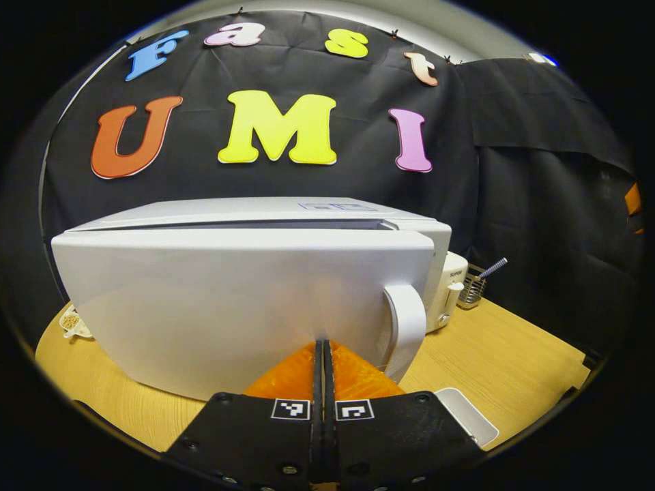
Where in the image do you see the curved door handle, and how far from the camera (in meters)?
(406, 327), 0.116 meters

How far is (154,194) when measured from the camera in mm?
457

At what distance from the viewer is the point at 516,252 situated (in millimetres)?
677

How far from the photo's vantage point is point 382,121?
0.66 m

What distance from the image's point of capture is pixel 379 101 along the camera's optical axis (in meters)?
0.64

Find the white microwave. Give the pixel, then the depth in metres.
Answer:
(248,300), 0.117 metres

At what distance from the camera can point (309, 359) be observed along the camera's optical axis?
111 mm

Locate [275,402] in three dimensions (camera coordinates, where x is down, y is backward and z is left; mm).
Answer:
(68, -62, 20)

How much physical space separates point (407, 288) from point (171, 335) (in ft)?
0.56

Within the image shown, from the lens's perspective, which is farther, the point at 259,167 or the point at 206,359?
the point at 259,167

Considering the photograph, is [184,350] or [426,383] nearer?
[184,350]

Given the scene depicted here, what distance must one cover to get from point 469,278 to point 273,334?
492mm

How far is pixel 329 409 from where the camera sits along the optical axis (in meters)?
0.06

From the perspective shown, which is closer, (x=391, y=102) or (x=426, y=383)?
(x=426, y=383)

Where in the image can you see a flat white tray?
[469, 414]

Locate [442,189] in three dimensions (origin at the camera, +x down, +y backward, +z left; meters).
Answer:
(-0.263, -0.786, -0.474)

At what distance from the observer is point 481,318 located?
409 millimetres

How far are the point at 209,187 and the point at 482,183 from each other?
3.620 ft

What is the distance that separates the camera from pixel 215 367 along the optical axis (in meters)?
0.13

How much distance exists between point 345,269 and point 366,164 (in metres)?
0.65
